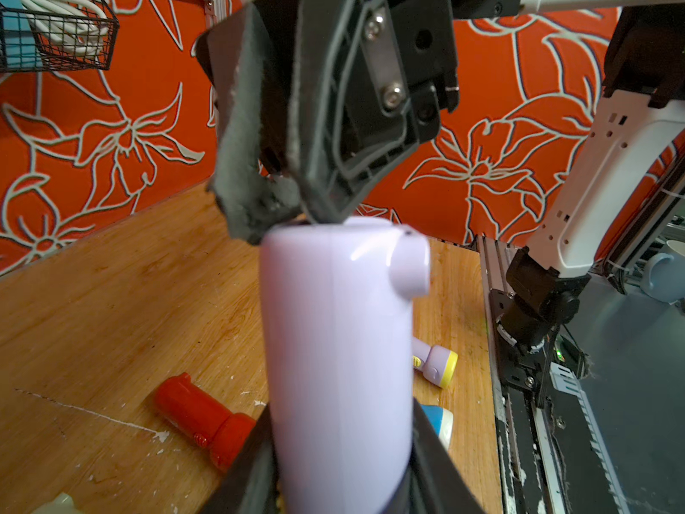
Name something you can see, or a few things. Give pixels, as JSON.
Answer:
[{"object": "flashlight", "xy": [335, 356]}]

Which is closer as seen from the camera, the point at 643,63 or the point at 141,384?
the point at 643,63

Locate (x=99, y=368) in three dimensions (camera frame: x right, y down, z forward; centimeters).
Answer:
(-29.2, 12.4, 34.8)

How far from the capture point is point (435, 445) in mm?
75

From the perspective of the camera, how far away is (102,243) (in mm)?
516

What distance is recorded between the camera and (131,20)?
50.5cm

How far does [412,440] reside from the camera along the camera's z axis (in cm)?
7.9

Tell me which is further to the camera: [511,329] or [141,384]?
[511,329]

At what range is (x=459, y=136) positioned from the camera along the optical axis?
649mm

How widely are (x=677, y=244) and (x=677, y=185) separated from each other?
0.12 meters

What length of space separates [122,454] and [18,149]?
0.44m

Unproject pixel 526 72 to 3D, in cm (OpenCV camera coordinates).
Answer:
(36.4, -34.2, 55.8)

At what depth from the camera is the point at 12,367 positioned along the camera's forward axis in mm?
335

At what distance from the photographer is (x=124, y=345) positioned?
0.37m

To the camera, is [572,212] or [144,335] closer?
[572,212]

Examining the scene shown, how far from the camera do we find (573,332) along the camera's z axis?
0.51 m

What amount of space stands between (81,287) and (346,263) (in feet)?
1.79

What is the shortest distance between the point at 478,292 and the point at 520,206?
27.0 centimetres
